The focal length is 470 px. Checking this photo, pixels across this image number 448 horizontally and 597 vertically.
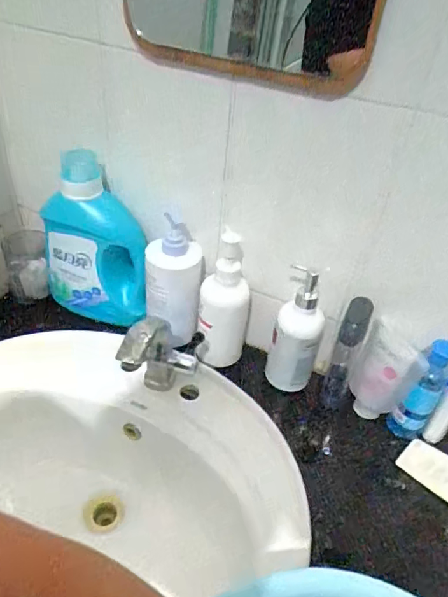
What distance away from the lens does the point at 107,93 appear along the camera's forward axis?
608mm

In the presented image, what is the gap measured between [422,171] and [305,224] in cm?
15.5

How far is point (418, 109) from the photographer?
0.48 m

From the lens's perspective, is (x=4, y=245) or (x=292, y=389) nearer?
(x=292, y=389)

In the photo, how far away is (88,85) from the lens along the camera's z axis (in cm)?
61.1

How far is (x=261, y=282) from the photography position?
26.94 inches

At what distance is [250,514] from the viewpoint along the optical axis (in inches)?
23.41

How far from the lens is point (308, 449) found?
0.69 m

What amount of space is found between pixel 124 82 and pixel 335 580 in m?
0.56

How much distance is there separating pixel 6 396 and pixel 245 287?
14.27 inches

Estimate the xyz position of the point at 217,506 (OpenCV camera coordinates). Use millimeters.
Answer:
(-9, 275, 623)

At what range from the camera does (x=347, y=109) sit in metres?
0.51

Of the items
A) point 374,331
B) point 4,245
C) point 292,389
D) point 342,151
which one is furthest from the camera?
point 4,245

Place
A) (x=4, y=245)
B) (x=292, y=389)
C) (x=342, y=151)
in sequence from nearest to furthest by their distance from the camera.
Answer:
(x=342, y=151), (x=292, y=389), (x=4, y=245)

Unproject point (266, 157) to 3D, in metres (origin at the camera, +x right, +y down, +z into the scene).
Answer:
(0.056, -0.184, 0.619)

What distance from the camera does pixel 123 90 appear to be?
1.914ft

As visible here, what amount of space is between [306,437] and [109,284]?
38.1cm

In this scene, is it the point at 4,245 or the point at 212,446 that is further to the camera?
the point at 4,245

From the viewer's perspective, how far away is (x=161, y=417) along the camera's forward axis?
2.168ft

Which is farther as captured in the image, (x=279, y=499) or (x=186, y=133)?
(x=186, y=133)

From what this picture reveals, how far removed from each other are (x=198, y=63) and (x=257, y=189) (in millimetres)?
194

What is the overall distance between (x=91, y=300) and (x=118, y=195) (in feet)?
0.60

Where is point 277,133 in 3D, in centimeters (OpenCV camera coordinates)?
(6.6, -20.1, 58.0)
